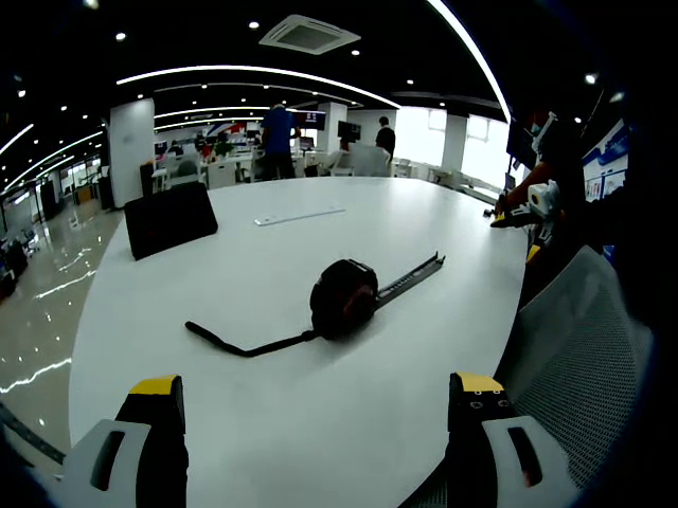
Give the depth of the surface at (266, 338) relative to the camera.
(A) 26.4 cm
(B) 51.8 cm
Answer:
(A)
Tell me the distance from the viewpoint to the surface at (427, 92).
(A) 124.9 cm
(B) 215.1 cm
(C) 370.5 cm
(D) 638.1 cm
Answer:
(C)
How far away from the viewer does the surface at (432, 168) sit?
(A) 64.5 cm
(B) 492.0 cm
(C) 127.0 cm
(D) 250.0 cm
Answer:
(B)
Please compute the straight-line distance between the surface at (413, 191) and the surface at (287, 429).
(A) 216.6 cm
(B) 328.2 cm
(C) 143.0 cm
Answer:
(C)
